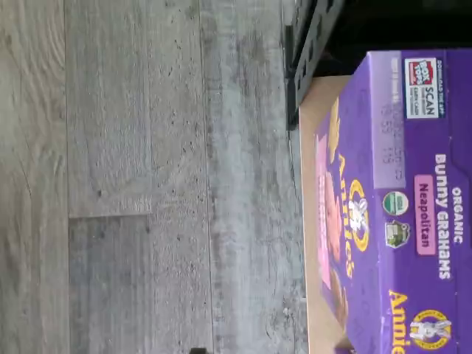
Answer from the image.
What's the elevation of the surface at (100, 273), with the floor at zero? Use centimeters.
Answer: It's 0.0 cm up.
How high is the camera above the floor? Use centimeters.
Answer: It's 45.5 cm up.
